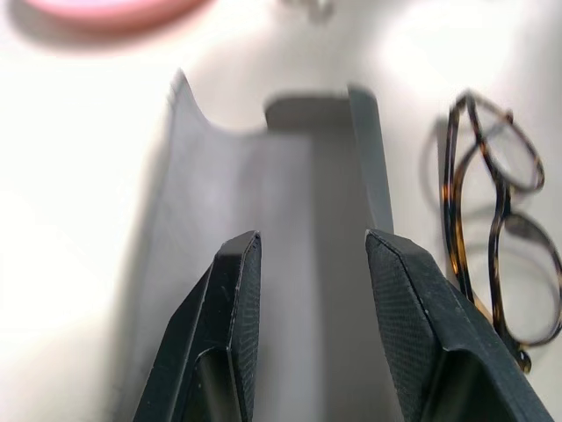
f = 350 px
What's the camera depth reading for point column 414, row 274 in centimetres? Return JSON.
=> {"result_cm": 6.9}
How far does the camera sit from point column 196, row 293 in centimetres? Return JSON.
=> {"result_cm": 7.1}
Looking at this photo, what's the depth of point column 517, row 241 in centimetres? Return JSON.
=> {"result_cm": 15.3}
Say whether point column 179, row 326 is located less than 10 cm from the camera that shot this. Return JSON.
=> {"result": true}
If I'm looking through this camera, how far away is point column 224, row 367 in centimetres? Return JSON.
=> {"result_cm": 6.0}
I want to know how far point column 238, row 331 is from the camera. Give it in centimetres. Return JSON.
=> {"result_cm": 6.5}
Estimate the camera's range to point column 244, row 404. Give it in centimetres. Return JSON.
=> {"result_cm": 6.5}
